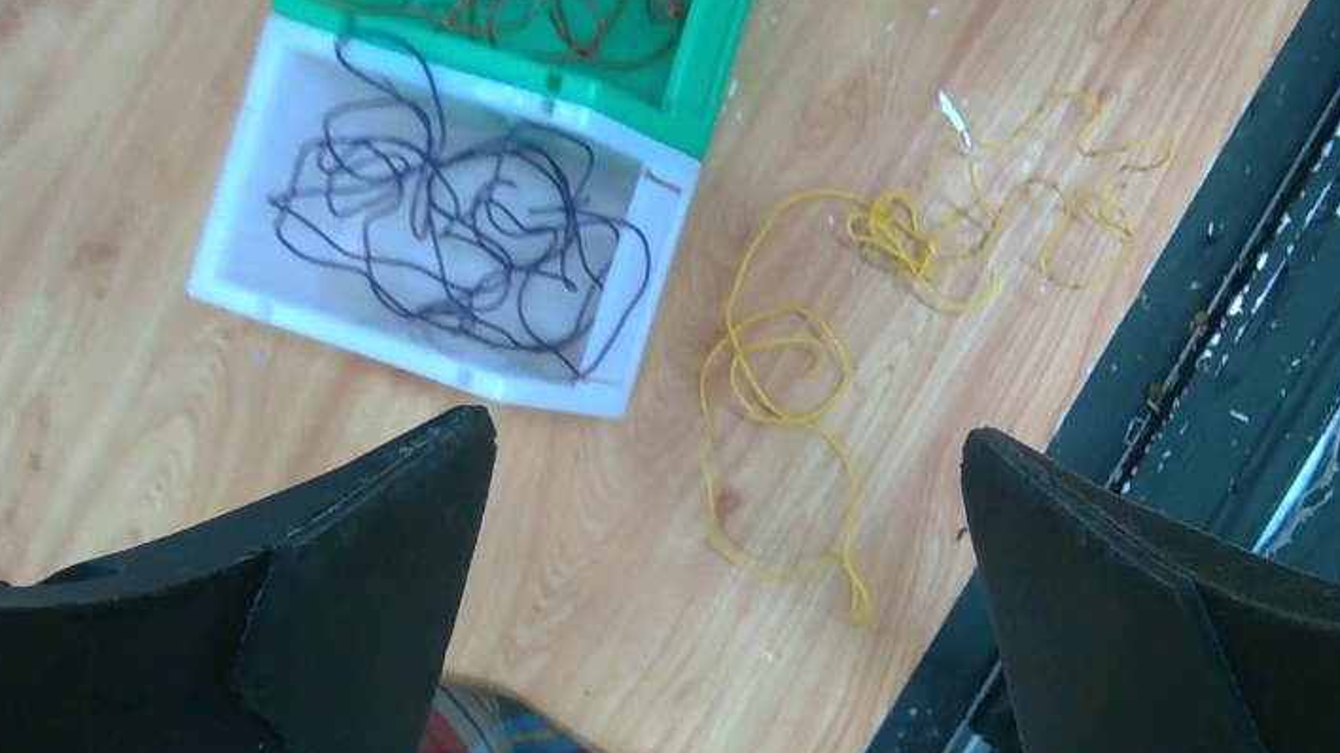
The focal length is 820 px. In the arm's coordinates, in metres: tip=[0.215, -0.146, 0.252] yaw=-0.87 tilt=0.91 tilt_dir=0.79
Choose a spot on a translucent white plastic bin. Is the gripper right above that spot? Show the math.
Translucent white plastic bin: at (254, 279)
Spot straight below the gripper: (786, 388)
Gap right in the image: about -0.219 m
Gap up in the image: about 0.043 m
Image right, in the arm's axes = (cos(yaw), sin(yaw)) = (cos(-0.87), sin(-0.87)) = (0.645, -0.764)
Image up, in the arm's axes = (-sin(yaw), cos(yaw)) = (0.764, 0.645)
Move = gap right * image right + gap up * image up = -0.219 * (0.645, -0.764) + 0.043 * (0.764, 0.645) = (-0.108, 0.195) m
New position = tip + move = (0.215, -0.146) + (-0.108, 0.195) = (0.107, 0.049) m
Length of the move = sqrt((-0.108)^2 + 0.195^2) = 0.223 m
Lined up (within 0.02 m)? 0.223 >= 0.02, so no
